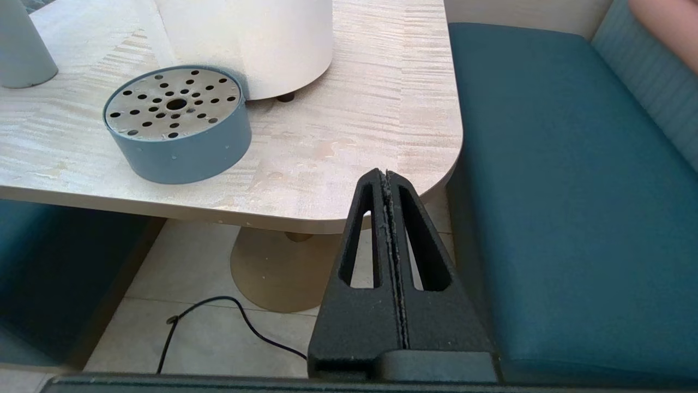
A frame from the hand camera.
Measure the spot at 504,265 to the spot at 472,252, straight line. [centimetres] Roughly is fine. Answer: ~11 cm
How much extra distance from the camera does the spot at 504,121 have compared with the spot at 409,112? [centimetres] Roughly is fine. Answer: ~49 cm
Is the camera more than 16 cm away from the spot at 62,138? Yes or no? Answer: yes
